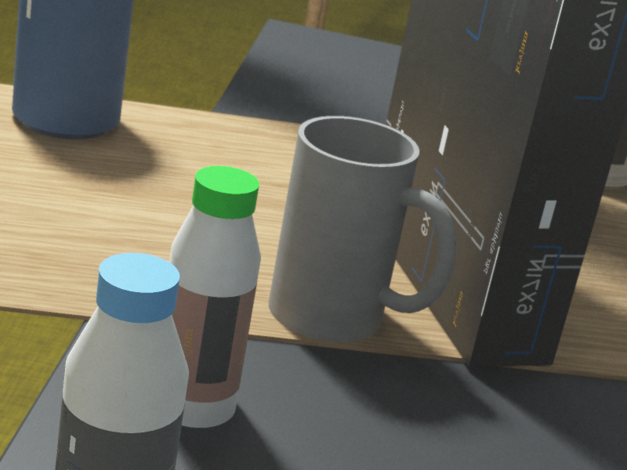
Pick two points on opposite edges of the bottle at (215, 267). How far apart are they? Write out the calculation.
Real size ≈ 13.0 cm
Opposite edges: (215, 166), (215, 425)
Apparent size = 425 - 166 = 259 px
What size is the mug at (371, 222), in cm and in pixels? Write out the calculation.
Real size ≈ 12.3 cm
Opposite edges: (350, 341), (388, 126)
Apparent size = sqrt((388 - 350)^2 + (341 - 126)^2) = 218 px
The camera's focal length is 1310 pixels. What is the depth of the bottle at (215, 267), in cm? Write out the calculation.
Distance from the camera = focal length * real size / apparent size = 1310 * 13.0 / 259 = 65.8 cm
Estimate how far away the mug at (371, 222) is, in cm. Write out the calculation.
Distance from the camera = focal length * real size / apparent size = 1310 * 12.3 / 218 = 73.9 cm
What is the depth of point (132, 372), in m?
0.488
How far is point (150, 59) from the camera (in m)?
3.030
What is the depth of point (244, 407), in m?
0.669
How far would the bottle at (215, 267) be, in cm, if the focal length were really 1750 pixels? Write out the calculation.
Distance from the camera = focal length * real size / apparent size = 1750 * 13.0 / 259 = 87.8 cm
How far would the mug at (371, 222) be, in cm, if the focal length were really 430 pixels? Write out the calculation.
Distance from the camera = focal length * real size / apparent size = 430 * 12.3 / 218 = 24.3 cm
